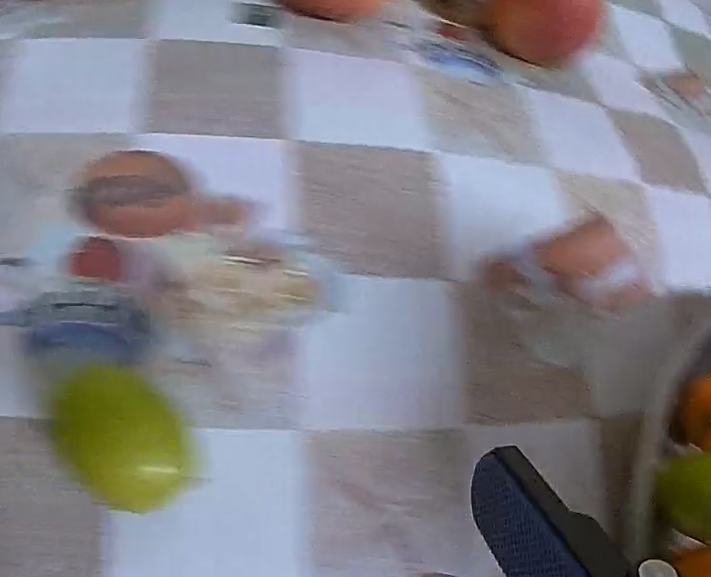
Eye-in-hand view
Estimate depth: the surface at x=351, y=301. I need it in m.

0.235 metres or so.

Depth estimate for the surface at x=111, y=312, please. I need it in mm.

It's roughly 204 millimetres from the lens.

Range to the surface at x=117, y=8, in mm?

Maybe 266 millimetres.

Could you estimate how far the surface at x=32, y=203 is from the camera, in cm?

The camera is 21.0 centimetres from the surface at x=32, y=203.

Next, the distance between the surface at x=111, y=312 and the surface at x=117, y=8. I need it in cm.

That's roughly 17.4 centimetres.

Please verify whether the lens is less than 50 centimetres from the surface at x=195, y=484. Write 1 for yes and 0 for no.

1

